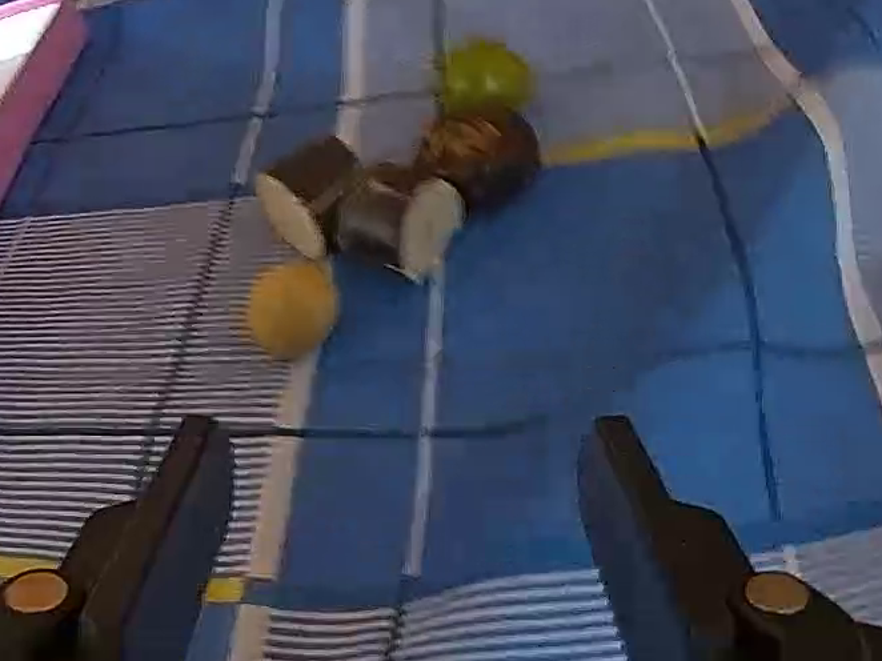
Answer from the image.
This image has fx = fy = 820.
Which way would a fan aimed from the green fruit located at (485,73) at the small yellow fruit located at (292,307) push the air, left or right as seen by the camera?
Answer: left
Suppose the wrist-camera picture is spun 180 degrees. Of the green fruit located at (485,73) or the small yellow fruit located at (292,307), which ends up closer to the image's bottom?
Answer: the green fruit
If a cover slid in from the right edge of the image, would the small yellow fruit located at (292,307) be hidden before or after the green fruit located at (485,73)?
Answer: after
